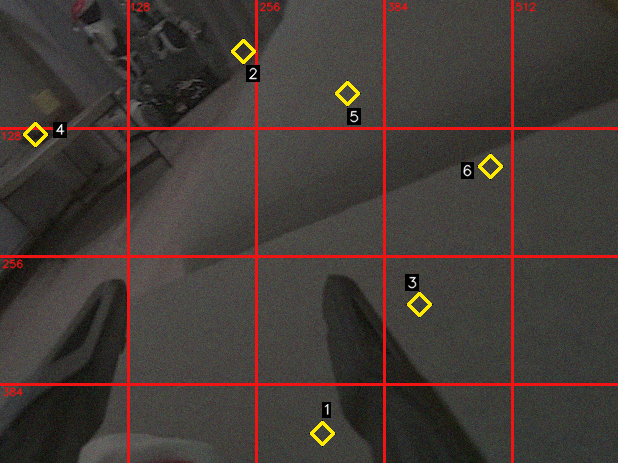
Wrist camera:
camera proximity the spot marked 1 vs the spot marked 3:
The spot marked 1
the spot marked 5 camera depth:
62.3 centimeters
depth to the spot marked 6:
33.7 centimeters
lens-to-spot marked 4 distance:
273.4 centimeters
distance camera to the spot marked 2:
369.7 centimeters
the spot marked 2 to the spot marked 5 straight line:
333.7 centimeters
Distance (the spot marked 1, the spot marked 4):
307.8 centimeters
